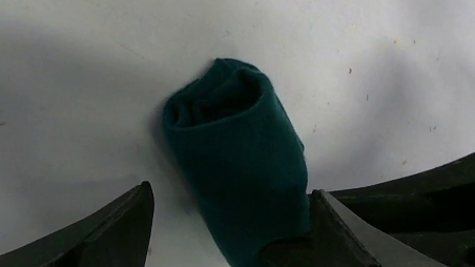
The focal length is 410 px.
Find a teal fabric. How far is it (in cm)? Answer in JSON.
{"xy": [235, 145], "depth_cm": 15.9}
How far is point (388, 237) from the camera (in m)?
0.099
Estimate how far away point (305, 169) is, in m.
0.183
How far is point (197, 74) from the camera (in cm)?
16.8
